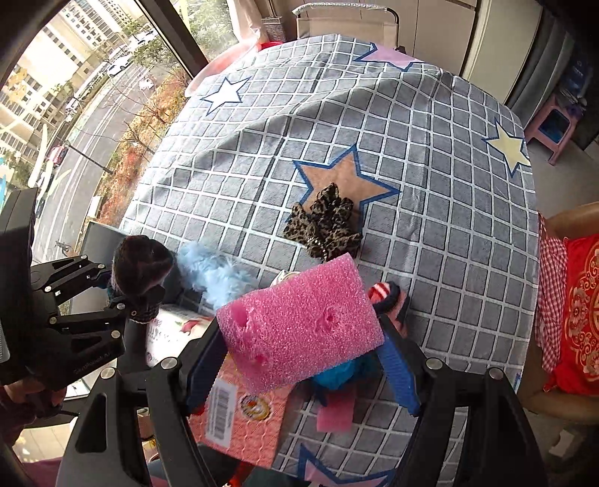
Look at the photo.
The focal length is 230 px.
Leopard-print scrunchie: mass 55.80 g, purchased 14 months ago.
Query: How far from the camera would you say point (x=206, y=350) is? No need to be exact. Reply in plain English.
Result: About 3 inches from the camera.
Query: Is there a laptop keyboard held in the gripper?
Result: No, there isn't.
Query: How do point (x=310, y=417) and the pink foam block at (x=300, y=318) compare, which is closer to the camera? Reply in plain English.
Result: The pink foam block at (x=300, y=318) is in front.
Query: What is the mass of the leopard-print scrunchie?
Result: The leopard-print scrunchie has a mass of 55.80 g.
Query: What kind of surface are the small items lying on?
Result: They are on a surface covered with a grey checked cloth decorated with stars.
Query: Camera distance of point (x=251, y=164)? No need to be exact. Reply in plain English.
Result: Approximately 14 inches.
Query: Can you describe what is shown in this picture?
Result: A black gripper holds a pink sponge-like block over a surface with a grey checked, star-patterned cover, with hair scrunchies and other small items nearby and a street visible through the window.
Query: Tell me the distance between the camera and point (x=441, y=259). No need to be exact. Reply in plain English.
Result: The camera is 10 inches from point (x=441, y=259).
